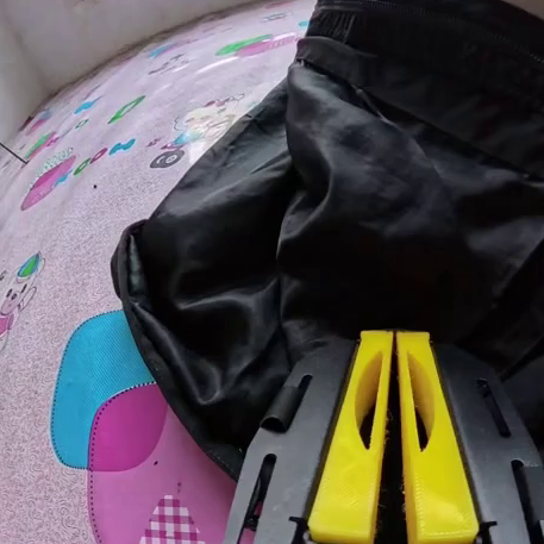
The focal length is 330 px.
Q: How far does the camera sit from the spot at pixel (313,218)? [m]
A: 0.184 m from the camera.
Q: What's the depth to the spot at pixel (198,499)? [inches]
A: It's roughly 6.8 in from the lens.
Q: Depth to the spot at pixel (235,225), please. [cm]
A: Somewhere near 23.0 cm.
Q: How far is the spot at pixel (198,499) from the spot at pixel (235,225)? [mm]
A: 172 mm or so.
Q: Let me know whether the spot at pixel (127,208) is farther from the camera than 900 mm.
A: Nope
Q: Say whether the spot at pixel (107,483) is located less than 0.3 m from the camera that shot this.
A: Yep
